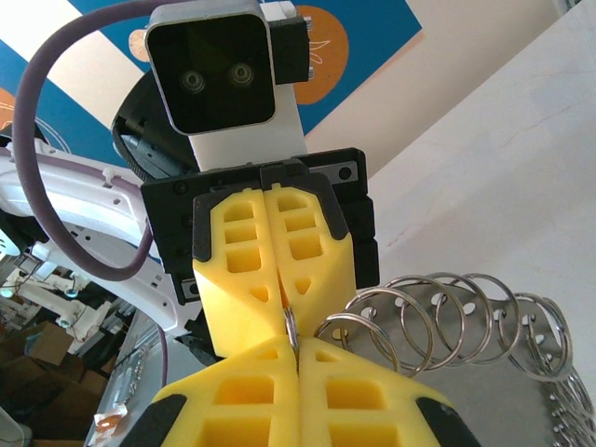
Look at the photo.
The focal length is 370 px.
1. how far away is the surface at [445, 42] from the camera in this shot
(A) 315 millimetres
(B) 664 millimetres
(C) 1401 millimetres
(B)
2. how far away is the surface at [106, 148] from the camera in this shot
(A) 352 millimetres
(B) 684 millimetres
(B)
3. how far away is the surface at [96, 169] from the camera in this shot
(A) 841 millimetres
(B) 197 millimetres
(C) 519 millimetres
(D) 320 millimetres
(D)
4. how far away is the surface at [287, 264] from the camera in this shot
(A) 235 millimetres
(B) 109 millimetres
(C) 50 millimetres
(B)
5. how far away is the surface at [365, 222] from the camera in this shot
(A) 111 millimetres
(B) 70 millimetres
(C) 45 millimetres
(D) 175 millimetres
(D)
6. how far away is the surface at [49, 369] from the camera in this shot
(A) 2453 millimetres
(B) 4385 millimetres
(C) 7840 millimetres
(D) 1372 millimetres
(A)
